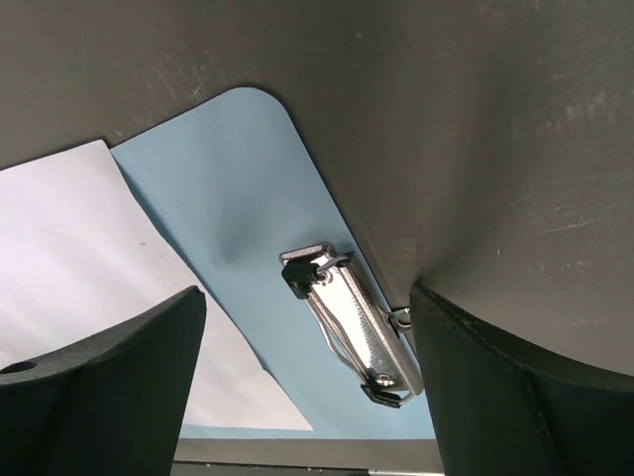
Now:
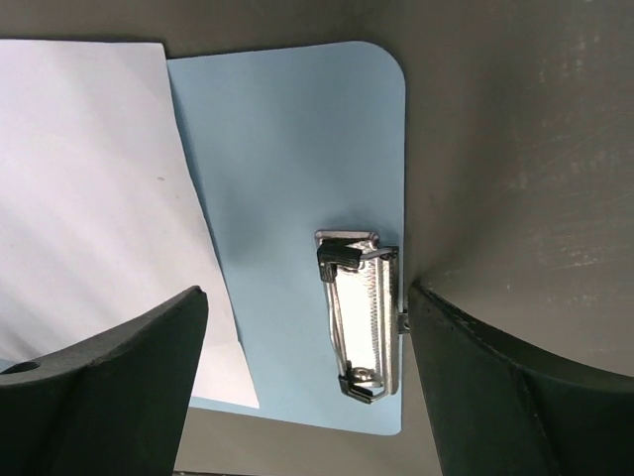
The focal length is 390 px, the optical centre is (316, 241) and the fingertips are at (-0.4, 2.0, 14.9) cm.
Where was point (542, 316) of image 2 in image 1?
[534, 286]
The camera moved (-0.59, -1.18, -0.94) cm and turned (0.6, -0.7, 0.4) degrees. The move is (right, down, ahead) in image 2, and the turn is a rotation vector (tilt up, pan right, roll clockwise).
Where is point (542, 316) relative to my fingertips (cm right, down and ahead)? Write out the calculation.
Same point in image 1: (534, 286)
Lens distortion: small
Corrected for the turn = (534, 286) rotated by (-0.6, 0.7, -0.4) degrees = (541, 289)
Parallax in y = 289 − 316 = -27 px
Pixels from centre = 289 − 241 = 48 px
Depth = (focal length × move down − pixels from centre × move ahead) / parallax = (390 × (-1.18) − 48 × (-0.94)) / (-27) = (-460.2 − (-45.12)) / (-27) = -415.08 / (-27) = 15.4 cm
Right of the camera = (x − centre x) × depth / focal length = (542 − 316) × 15.4 / 390 = 8.9 cm
Down from the camera = (y − centre y) × depth / focal length = (316 − 241) × 15.4 / 390 = 3.0 cm
Offset = (right, down, depth) − fingertips = (8.9, 3.0, 15.4) − (-0.4, 2.0, 14.9) = (9.3, 1.0, 0.5) cm
Would closing now pinch that exact spot? no
